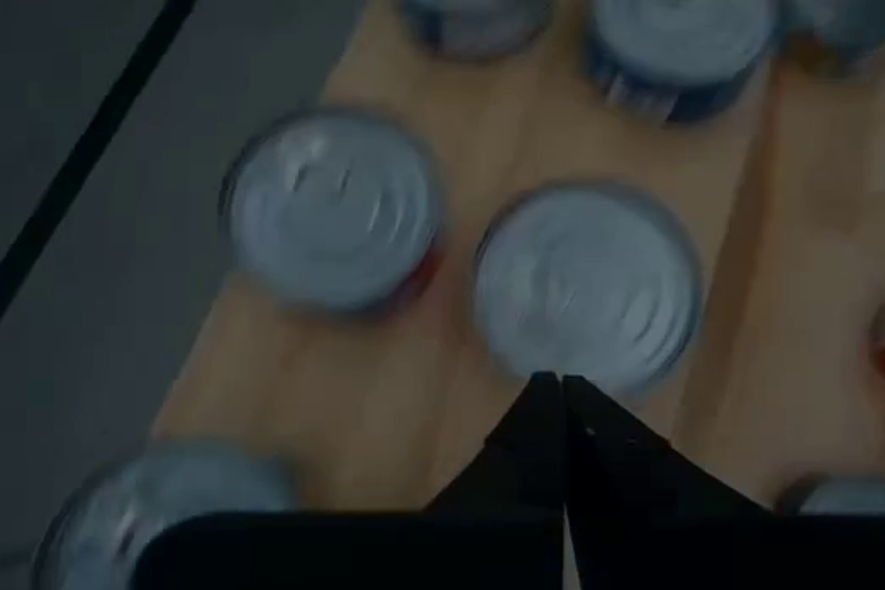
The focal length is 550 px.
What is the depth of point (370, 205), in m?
0.208
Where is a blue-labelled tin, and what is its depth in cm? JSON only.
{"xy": [465, 27], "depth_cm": 24.3}
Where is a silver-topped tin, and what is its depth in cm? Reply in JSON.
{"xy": [185, 480], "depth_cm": 18.1}
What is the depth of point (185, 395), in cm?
21.8
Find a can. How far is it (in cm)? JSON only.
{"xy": [589, 280], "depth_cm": 20.1}
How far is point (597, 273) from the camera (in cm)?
20.2
